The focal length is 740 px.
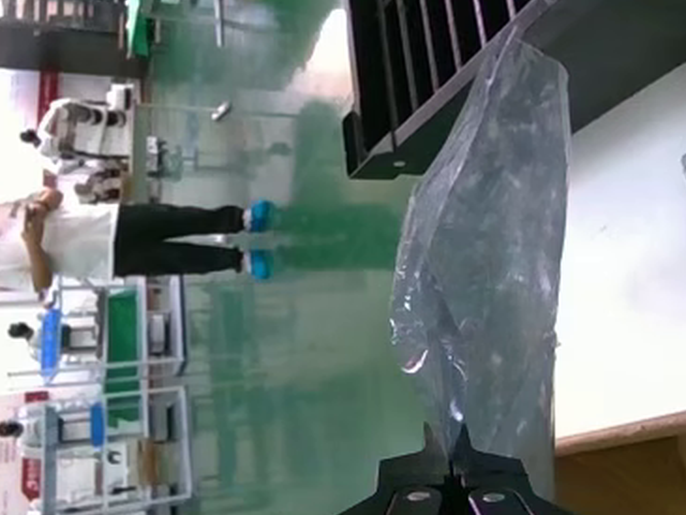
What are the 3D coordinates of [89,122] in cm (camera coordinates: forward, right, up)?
(478.9, -160.6, 86.7)

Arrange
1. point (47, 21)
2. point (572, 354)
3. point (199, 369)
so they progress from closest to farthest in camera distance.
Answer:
point (572, 354), point (199, 369), point (47, 21)

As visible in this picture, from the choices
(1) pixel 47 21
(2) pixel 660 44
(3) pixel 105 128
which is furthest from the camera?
(1) pixel 47 21

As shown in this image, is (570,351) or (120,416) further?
(120,416)

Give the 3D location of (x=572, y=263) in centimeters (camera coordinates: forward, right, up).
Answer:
(61.0, 19.4, -0.5)

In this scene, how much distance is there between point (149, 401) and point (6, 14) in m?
3.92

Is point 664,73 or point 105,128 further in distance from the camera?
point 105,128

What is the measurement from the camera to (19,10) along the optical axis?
7143mm

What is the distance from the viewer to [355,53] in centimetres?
67.4

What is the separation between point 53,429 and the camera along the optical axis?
645.6 cm

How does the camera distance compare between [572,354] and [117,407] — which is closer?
[572,354]

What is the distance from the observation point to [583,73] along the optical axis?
49.8cm

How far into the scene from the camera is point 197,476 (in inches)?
241.80

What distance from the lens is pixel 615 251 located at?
562 millimetres

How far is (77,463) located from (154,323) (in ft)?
4.17

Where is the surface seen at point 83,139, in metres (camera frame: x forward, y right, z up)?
(4.774, -1.631, 0.756)

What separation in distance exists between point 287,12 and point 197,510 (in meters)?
3.96

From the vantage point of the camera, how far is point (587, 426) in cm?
59.4

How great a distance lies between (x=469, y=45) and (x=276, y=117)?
378.7cm

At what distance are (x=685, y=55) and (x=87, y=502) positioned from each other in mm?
6650

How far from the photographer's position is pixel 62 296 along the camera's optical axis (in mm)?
6816

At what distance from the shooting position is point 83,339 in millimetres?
6664

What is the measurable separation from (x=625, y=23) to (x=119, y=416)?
21.645 ft
